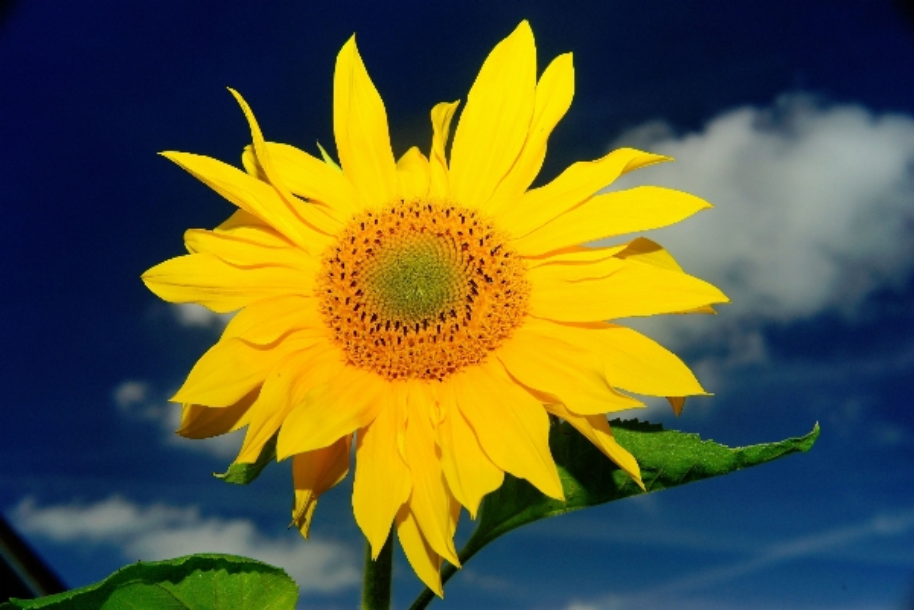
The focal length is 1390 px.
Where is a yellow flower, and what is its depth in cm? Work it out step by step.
Position in the image: (431, 301)
Edges: (175, 397), (706, 205)
Span in the image = √((706 − 175)² + (397 − 205)²) = 565 px
True span ≈ 19.5 cm
Distance from the camera = focal length × true span / span in the image = 1390 × 19.5 / 565 = 48.0 cm
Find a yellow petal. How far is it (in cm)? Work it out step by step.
Position in the image: (616, 292)
Edges: (530, 293), (722, 293)
Span in the image = 722 − 530 = 192 px
True span ≈ 6.5 cm
Distance from the camera = focal length × true span / span in the image = 1390 × 6.5 / 192 = 47.1 cm
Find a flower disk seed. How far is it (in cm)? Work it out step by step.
Position in the image: (421, 290)
Edges: (319, 295), (527, 284)
Span in the image = √((527 − 319)² + (295 − 284)²) = 208 px
True span ≈ 7.3 cm
Distance from the camera = focal length × true span / span in the image = 1390 × 7.3 / 208 = 48.8 cm
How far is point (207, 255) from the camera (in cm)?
48.3
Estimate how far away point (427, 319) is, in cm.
48.1
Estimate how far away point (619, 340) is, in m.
0.462
